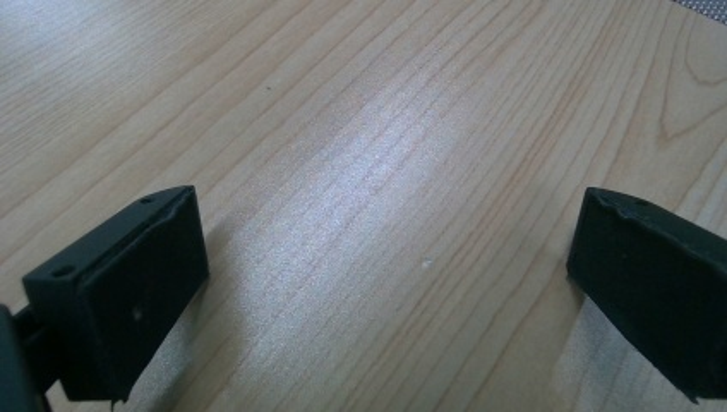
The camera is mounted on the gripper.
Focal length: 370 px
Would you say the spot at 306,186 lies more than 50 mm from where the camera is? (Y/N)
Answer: Y.
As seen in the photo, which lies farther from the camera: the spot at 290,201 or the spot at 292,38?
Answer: My answer is the spot at 292,38.
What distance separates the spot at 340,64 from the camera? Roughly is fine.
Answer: 122 mm.
